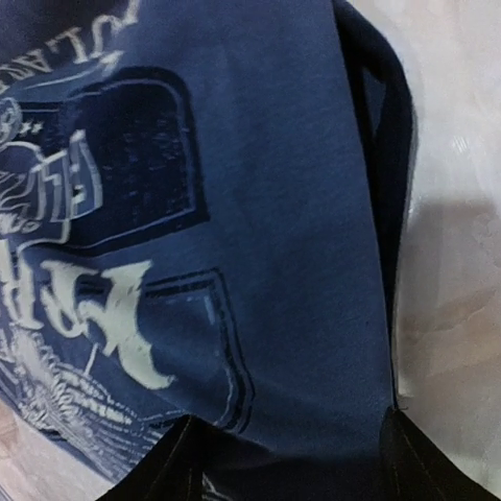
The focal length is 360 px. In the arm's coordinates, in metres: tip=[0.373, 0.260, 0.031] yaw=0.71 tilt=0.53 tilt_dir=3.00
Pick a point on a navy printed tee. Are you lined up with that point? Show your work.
Navy printed tee: pixel (166, 253)
Spot straight below the gripper: (299, 422)
Gap right in the picture ~ -0.041 m
Gap up in the picture ~ 0.051 m
Picture right, in the arm's axes = (cos(yaw), sin(yaw)) = (cos(0.71), sin(0.71)) = (0.758, 0.652)
Picture up, in the arm's axes = (-sin(yaw), cos(yaw)) = (-0.652, 0.758)
Move = gap right * picture right + gap up * picture up = -0.041 * (0.758, 0.652) + 0.051 * (-0.652, 0.758) = (-0.064, 0.012) m
New position = tip + move = (0.373, 0.260) + (-0.064, 0.012) = (0.309, 0.272) m
Distance to move = sqrt((-0.064)**2 + 0.012**2) = 0.065 m
Lined up (within 0.02 m)? 0.065 >= 0.02, so no
